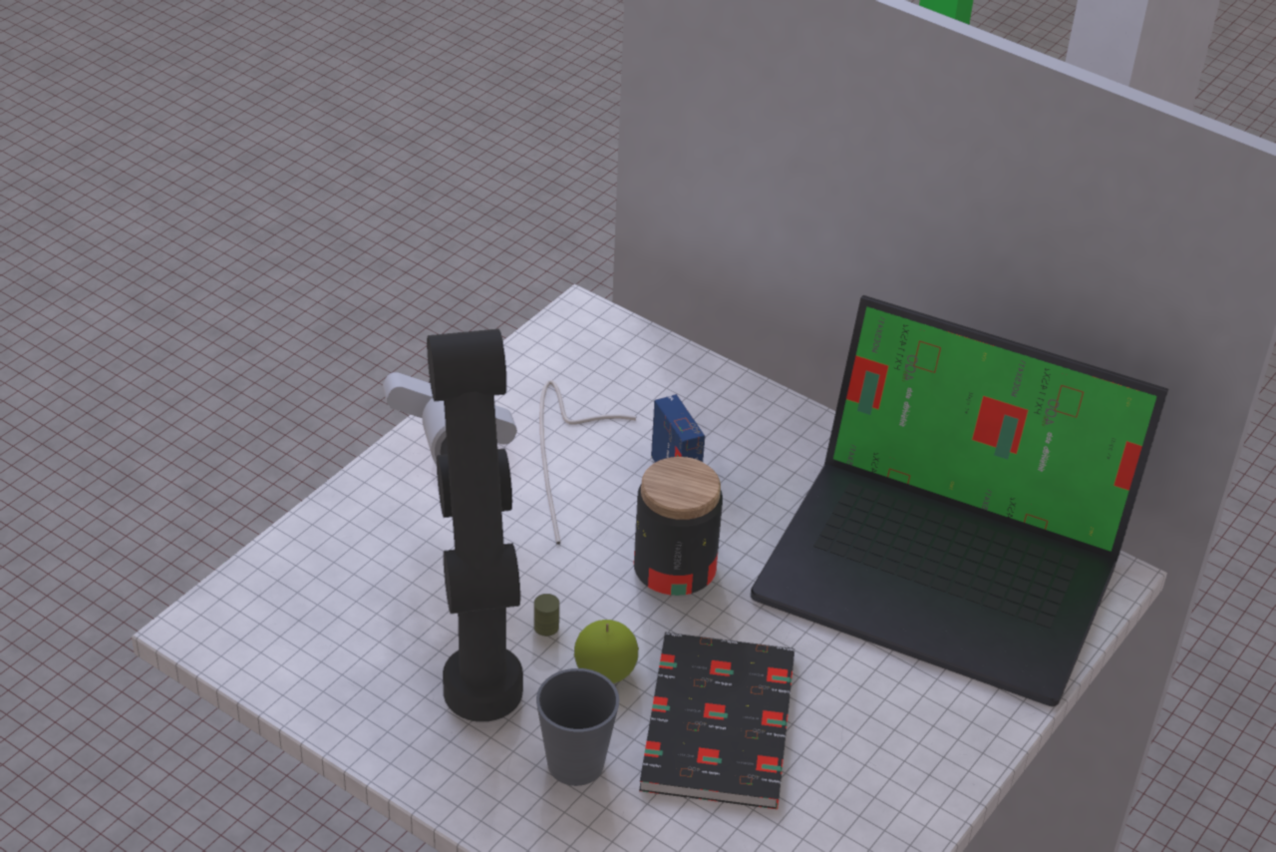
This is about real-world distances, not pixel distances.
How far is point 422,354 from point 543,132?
0.765 m

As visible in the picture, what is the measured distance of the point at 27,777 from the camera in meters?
3.166

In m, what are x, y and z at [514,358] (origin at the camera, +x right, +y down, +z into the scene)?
(-0.145, -0.079, 2.511)

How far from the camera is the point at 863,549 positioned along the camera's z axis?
2.278m

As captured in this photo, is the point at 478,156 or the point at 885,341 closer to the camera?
the point at 885,341

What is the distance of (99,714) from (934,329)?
5.279 feet

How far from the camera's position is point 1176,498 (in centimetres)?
235.6

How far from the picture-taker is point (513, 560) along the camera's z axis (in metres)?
1.993

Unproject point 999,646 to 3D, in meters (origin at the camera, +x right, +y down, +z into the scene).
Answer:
(0.370, 0.226, 2.182)

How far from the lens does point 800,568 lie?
2.255m

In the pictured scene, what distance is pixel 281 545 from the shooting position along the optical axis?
2267mm

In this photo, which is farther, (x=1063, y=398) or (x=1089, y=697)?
(x=1089, y=697)

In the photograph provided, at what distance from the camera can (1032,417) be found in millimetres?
2258

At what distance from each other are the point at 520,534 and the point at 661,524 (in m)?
0.199

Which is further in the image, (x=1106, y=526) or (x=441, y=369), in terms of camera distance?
(x=1106, y=526)

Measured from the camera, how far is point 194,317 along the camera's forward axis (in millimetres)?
3981

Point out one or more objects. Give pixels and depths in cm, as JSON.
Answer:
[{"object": "jar", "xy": [678, 526], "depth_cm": 215.9}, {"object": "cylinder", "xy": [546, 615], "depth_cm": 216.3}]

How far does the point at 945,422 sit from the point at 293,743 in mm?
771
